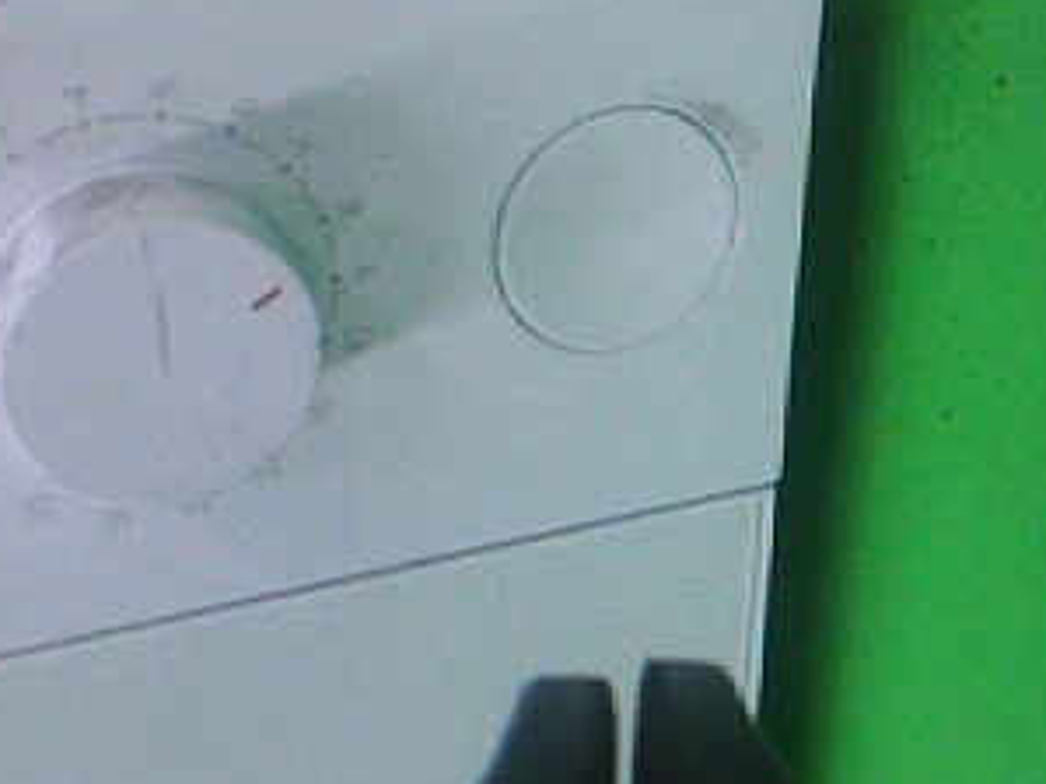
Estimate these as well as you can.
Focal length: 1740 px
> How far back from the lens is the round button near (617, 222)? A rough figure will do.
0.23 metres
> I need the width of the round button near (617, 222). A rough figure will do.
0.04 metres
